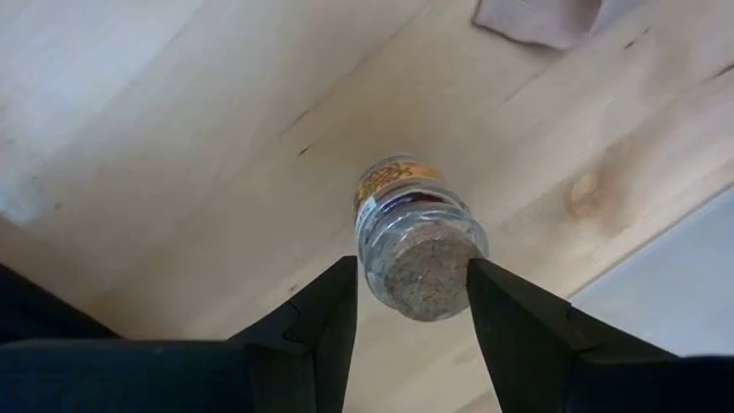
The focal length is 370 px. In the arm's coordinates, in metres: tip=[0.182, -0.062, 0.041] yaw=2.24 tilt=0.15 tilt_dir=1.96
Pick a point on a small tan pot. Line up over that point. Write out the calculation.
Small tan pot: pixel (415, 233)
Where the gripper would land: (404, 274)
Error right in the picture ≈ 0.002 m
Error up in the picture ≈ 0.014 m
Picture right, in the arm's axes = (cos(yaw), sin(yaw)) = (cos(2.24), sin(2.24)) = (-0.620, 0.784)
Picture up, in the arm's axes = (-sin(yaw), cos(yaw)) = (-0.784, -0.620)
Move = error right * picture right + error up * picture up = 0.002 * (-0.620, 0.784) + 0.014 * (-0.784, -0.620) = (-0.012, -0.007) m
Goal = tip + move = (0.182, -0.062) + (-0.012, -0.007) = (0.170, -0.069) m
Length of the move = sqrt((-0.012)^2 + (-0.007)^2) = 0.014 m
Lined up already (within 0.02 m)? 0.014 < 0.02, so yes
